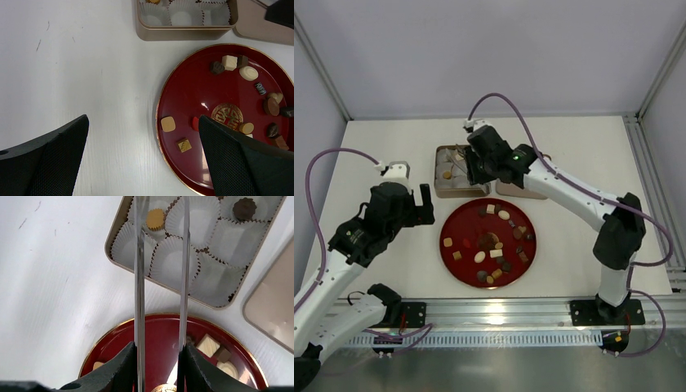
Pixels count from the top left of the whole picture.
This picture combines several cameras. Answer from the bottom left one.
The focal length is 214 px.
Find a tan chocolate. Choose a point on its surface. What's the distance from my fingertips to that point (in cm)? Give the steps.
Where the fingertips would meet: at (159, 347), depth ≈ 14.9 cm
Tan chocolate: at (154, 217), depth ≈ 30.4 cm
Forward = object depth − fingertip depth = 30.4 − 14.9 = 15.5 cm
Right of the fingertips ≈ -1.0 cm
Down from the fingertips ≈ -16.9 cm
Total distance = √(forward² + right² + down²) = √(15.5² + (-1.0)² + (-16.9)²) = 23.0 cm
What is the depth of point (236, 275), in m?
0.294
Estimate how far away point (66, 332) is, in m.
0.365
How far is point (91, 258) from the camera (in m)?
0.346
